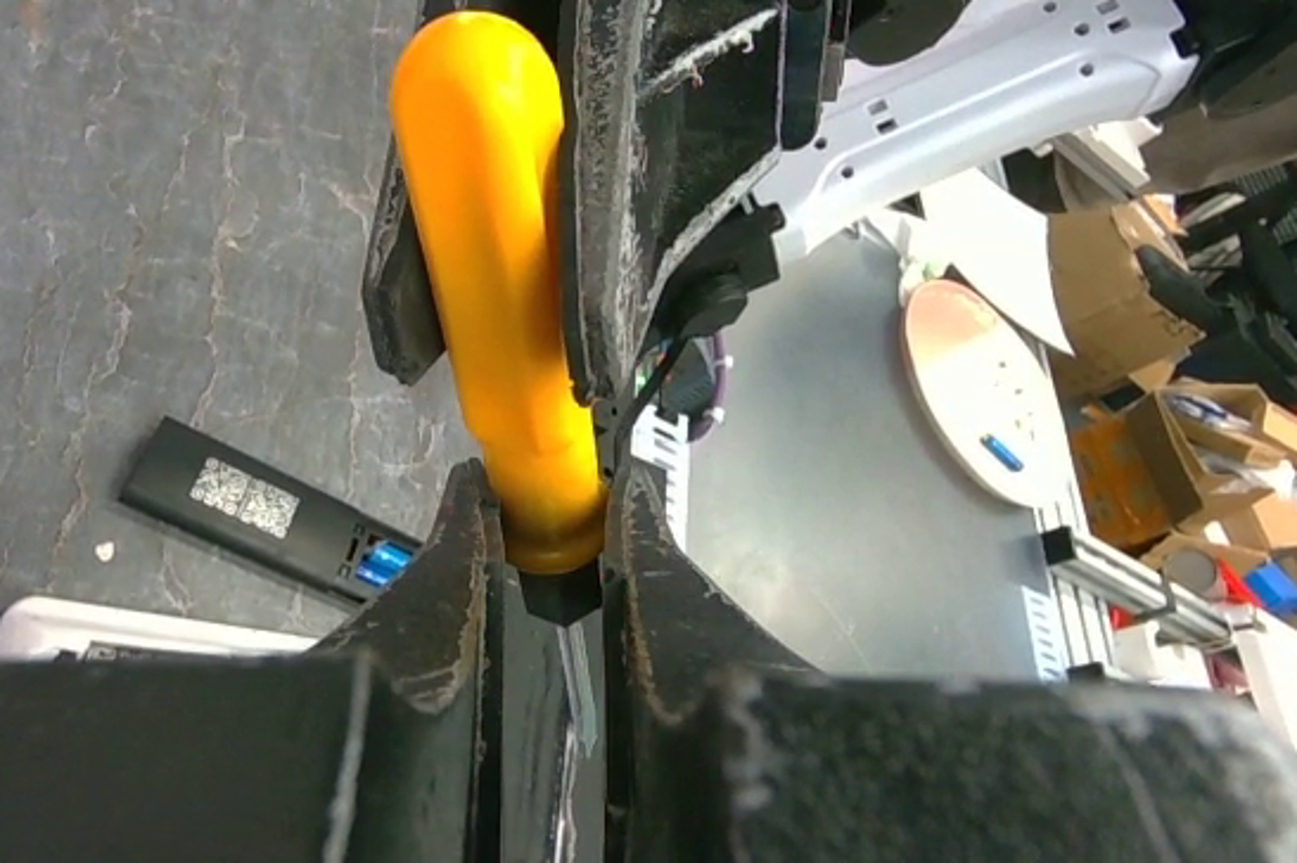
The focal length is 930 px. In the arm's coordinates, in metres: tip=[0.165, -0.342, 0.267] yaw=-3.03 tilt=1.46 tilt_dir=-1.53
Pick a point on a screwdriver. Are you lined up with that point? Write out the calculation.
Screwdriver: pixel (477, 114)
Going straight down, the gripper lands at: (174, 753)
Gap right in the image ≈ -0.046 m (measured parallel to the ground, though from here the point appears right of the landing spot)
Gap up in the image ≈ 0.006 m
Image right, in the arm's axes = (cos(yaw), sin(yaw)) = (cos(-3.03), sin(-3.03)) = (-0.994, -0.111)
Image up, in the arm's axes = (-sin(yaw), cos(yaw)) = (0.111, -0.994)
Move = gap right * image right + gap up * image up = -0.046 * (-0.994, -0.111) + 0.006 * (0.111, -0.994) = (0.046, -0.001) m
Target = tip + move = (0.165, -0.342) + (0.046, -0.001) = (0.211, -0.343) m
Distance to move = sqrt(0.046^2 + (-0.001)^2) = 0.046 m
Lined up (within 0.02 m)? 0.046 >= 0.02, so no
